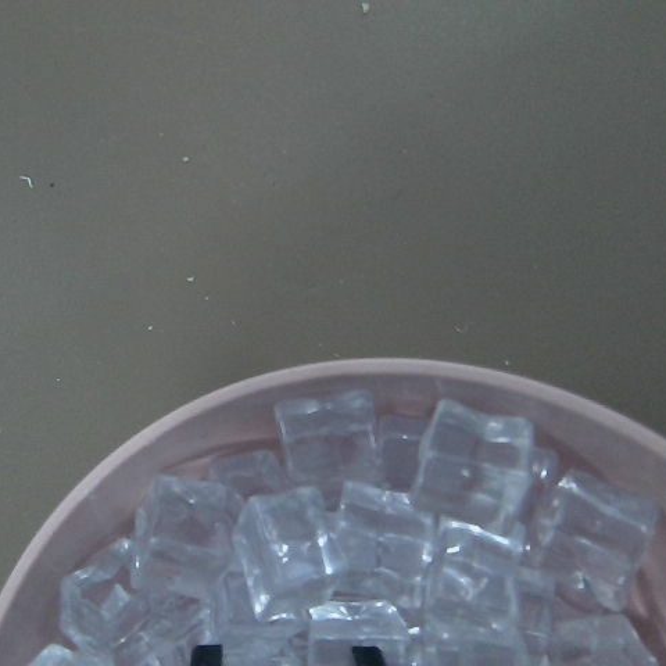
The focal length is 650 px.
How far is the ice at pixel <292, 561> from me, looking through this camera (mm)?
159 millimeters.

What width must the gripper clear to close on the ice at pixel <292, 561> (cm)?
Approximately 2.4 centimeters.

